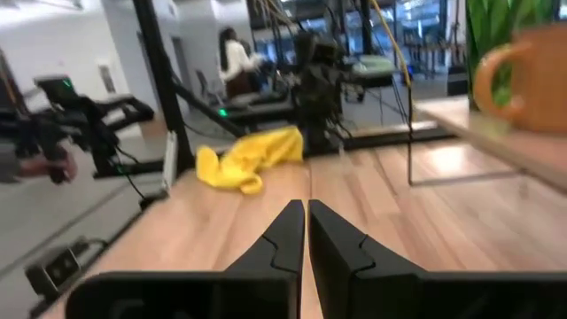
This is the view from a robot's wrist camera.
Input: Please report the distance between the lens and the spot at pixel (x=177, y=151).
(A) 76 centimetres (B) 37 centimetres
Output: A
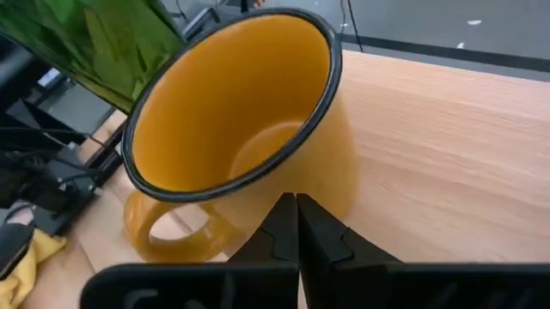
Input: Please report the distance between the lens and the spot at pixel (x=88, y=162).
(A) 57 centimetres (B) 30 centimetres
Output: A
